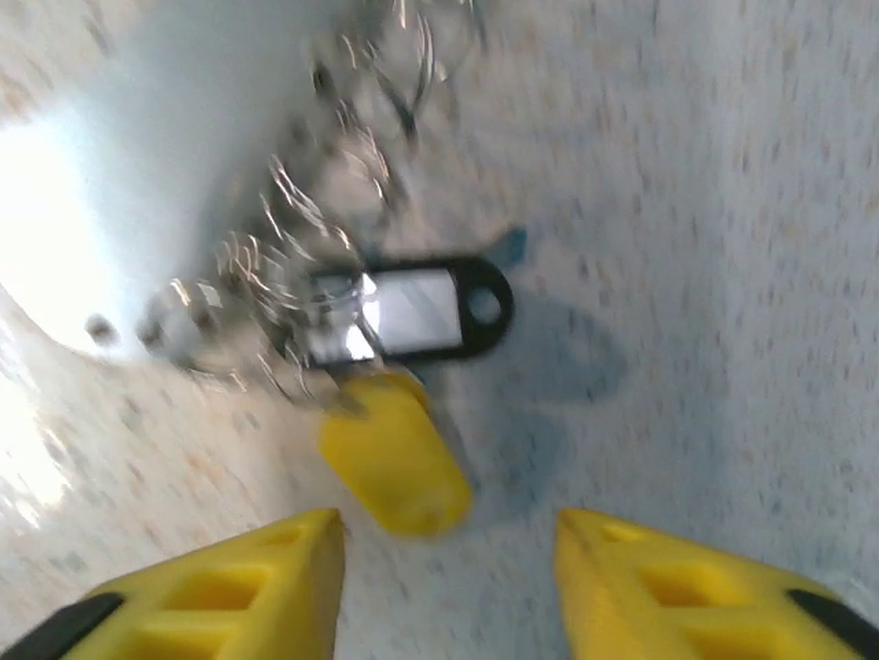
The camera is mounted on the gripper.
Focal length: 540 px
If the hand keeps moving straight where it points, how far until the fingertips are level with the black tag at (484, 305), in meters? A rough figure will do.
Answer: About 0.04 m
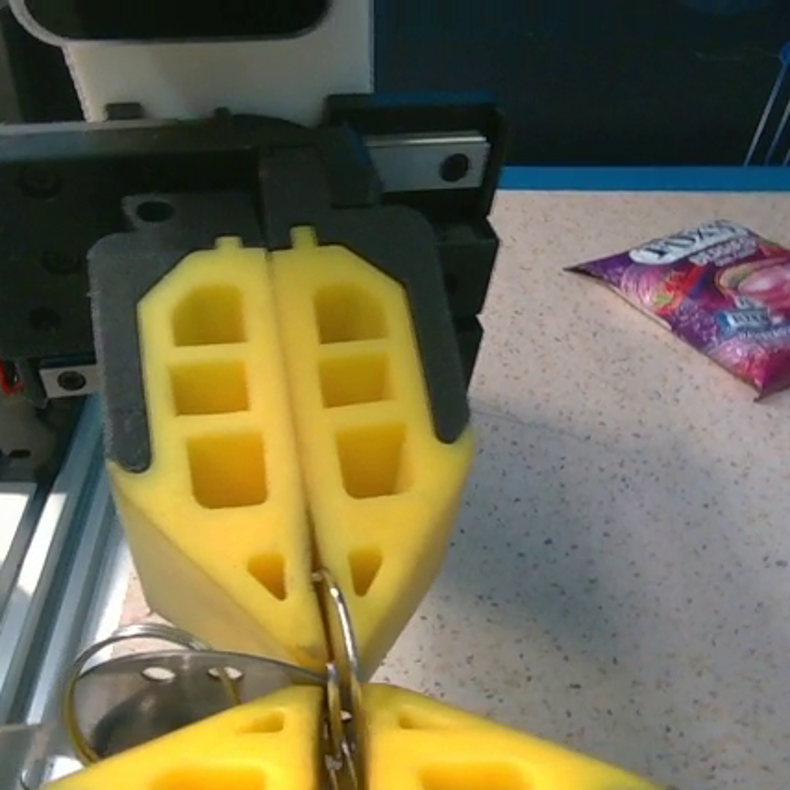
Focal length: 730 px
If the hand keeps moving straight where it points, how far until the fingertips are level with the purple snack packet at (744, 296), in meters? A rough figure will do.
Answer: About 0.37 m
